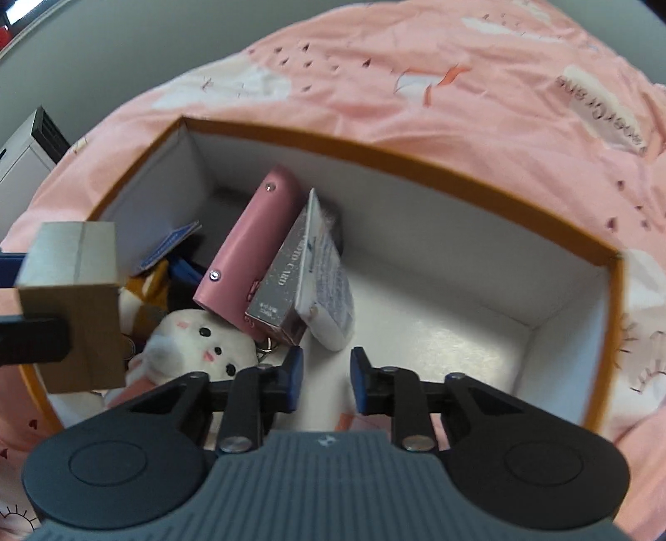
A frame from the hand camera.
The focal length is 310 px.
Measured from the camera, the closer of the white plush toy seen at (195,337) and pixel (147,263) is the white plush toy seen at (195,337).
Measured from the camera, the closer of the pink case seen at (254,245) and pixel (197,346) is pixel (197,346).
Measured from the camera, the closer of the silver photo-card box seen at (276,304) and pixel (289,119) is the silver photo-card box seen at (276,304).
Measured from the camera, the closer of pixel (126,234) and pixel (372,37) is pixel (126,234).
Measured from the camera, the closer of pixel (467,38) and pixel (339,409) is pixel (339,409).
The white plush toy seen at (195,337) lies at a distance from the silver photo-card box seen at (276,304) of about 5.0 cm.
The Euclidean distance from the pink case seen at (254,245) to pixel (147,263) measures 8.8 cm.
